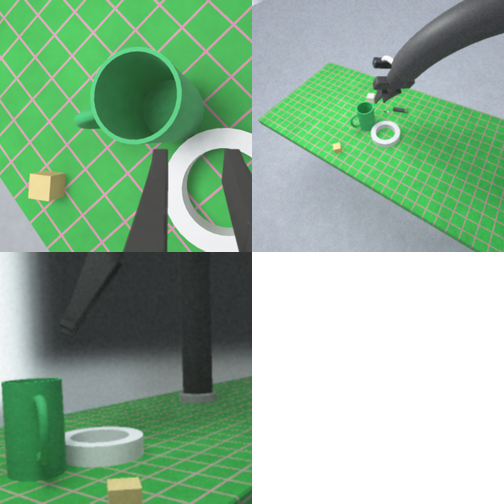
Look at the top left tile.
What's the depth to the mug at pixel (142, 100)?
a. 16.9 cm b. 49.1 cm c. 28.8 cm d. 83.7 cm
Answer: c
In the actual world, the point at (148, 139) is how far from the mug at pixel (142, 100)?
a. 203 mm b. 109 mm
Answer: b
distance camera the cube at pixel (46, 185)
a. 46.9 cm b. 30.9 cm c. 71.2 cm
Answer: b
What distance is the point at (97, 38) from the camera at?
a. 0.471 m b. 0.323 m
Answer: b
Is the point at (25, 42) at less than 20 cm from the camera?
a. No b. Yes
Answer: a
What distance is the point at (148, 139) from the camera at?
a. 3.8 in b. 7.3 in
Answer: b
